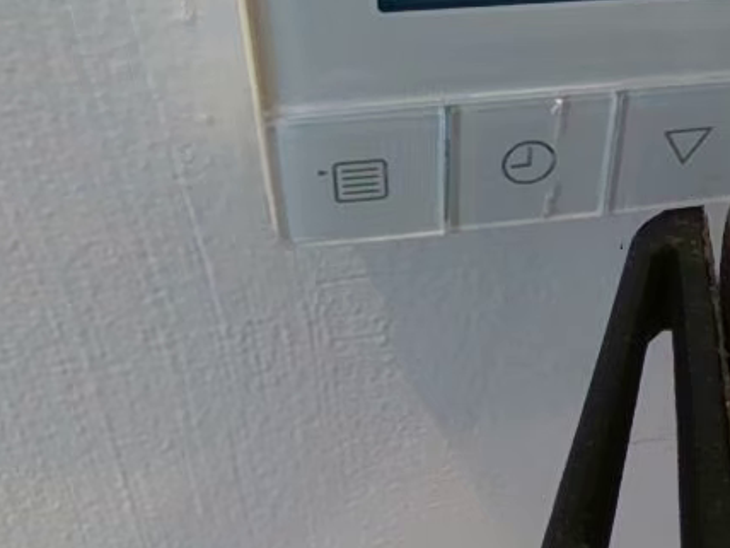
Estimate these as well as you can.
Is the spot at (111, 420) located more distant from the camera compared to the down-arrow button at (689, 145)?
yes
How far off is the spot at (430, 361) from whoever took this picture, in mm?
It's 149 millimetres away.
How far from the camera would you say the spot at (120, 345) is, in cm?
Its depth is about 14.0 centimetres.
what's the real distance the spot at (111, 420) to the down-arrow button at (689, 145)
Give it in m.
About 0.081 metres, straight-line.
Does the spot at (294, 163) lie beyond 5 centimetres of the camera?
yes
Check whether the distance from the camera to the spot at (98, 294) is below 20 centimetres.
yes
